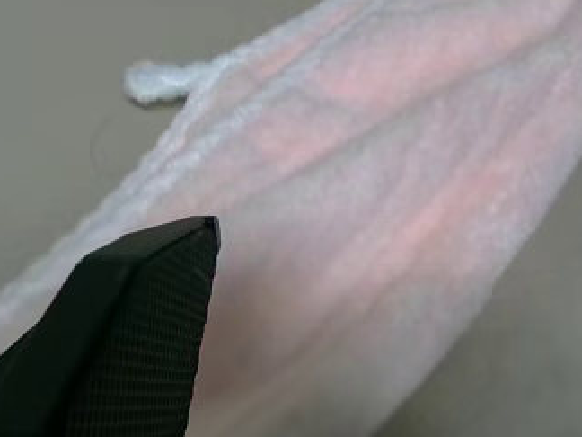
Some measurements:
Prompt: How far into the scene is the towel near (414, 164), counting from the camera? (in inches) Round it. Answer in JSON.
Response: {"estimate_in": 8}

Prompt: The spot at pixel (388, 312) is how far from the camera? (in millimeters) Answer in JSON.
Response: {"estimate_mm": 180}

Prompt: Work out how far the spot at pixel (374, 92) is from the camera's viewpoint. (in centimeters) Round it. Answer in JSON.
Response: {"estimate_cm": 21}

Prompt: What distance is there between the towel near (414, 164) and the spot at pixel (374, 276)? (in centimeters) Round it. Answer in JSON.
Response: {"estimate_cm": 3}

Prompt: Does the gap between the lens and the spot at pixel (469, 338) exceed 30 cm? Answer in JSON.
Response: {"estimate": false}

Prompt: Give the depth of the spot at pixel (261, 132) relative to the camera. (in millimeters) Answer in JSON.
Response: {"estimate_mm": 203}

